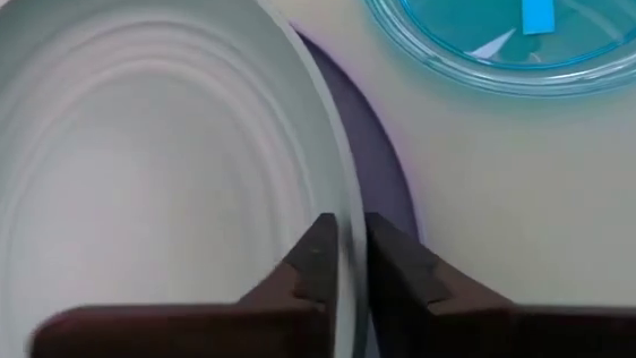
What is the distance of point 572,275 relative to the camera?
0.448 feet

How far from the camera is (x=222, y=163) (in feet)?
0.50

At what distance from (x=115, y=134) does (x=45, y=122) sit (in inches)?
1.55

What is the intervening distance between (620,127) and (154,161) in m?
0.19

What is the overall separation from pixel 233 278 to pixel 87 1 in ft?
0.46

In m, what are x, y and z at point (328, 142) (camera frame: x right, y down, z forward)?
(0.004, -0.013, 0.131)

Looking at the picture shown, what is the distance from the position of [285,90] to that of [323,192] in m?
0.04

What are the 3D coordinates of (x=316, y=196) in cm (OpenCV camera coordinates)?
(-0.1, 0.6, 13.5)

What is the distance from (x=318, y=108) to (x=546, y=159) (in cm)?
9.1

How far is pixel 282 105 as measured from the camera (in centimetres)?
14.2

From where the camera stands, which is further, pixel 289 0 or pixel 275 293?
pixel 289 0

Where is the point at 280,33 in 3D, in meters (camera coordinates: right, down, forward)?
(-0.014, -0.055, 0.139)

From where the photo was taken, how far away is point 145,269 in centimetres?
15.7

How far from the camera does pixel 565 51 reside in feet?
0.48

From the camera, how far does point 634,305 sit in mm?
131

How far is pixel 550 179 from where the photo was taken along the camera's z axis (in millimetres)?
143

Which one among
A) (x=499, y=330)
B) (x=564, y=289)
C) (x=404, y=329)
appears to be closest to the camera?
(x=499, y=330)

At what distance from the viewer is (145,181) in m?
0.16

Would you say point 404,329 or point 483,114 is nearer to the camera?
point 404,329

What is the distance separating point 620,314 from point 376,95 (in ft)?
0.44

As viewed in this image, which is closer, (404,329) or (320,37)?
(404,329)

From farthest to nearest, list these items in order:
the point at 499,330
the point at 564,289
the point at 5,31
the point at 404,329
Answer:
the point at 5,31 > the point at 564,289 > the point at 404,329 > the point at 499,330

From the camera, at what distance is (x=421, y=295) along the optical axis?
64 mm
